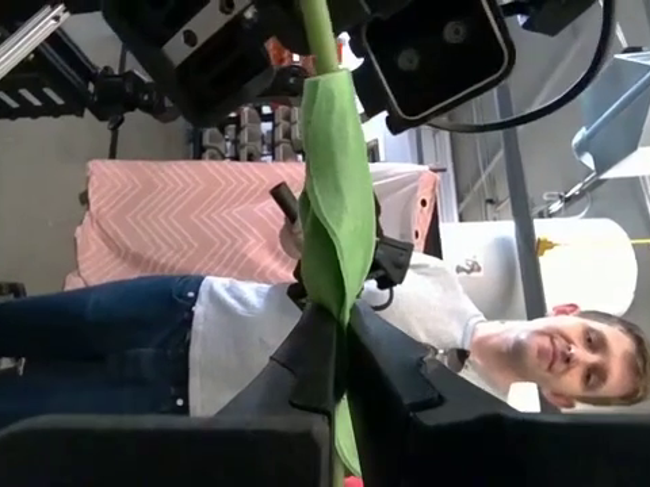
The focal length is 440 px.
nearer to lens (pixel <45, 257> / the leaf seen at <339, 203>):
The leaf seen at <339, 203>.
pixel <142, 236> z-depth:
2.1 metres.
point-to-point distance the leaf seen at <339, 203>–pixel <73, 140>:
2.4 metres.
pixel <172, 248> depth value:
2.1 metres.
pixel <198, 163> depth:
2.2 metres.
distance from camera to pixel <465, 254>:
2.5 metres.
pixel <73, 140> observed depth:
2.0 metres.
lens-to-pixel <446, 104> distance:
0.2 metres.
